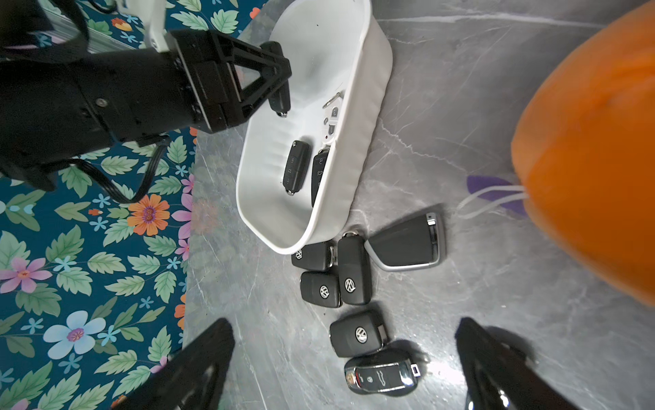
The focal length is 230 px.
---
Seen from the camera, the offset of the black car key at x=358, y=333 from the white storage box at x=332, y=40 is 1.0 in to the right, 11.5 in down and 2.0 in back.
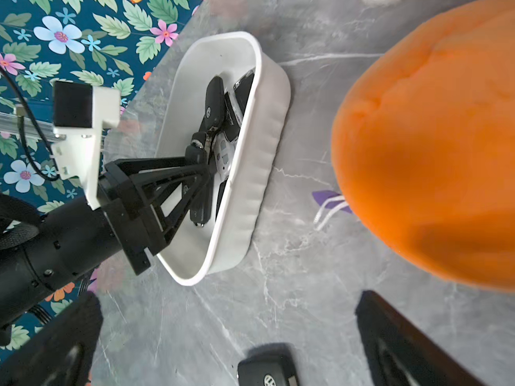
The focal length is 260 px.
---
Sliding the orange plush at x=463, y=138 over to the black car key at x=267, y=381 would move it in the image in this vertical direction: down.
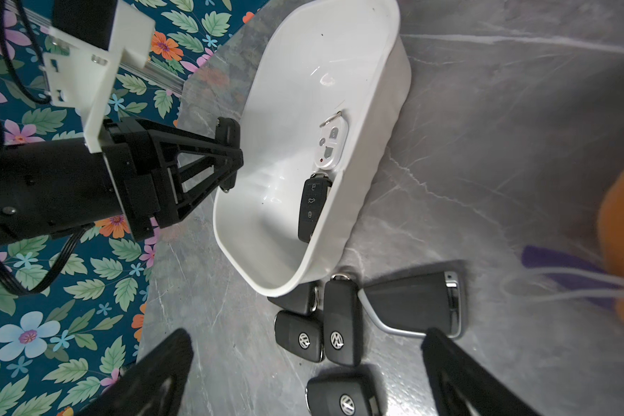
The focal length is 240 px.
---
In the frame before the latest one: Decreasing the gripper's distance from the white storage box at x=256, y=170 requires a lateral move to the right.
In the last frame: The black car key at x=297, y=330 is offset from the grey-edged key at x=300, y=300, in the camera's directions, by 0.1 in to the left, 1.0 in down and 0.2 in back.
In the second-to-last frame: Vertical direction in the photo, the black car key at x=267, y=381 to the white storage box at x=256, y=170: up.
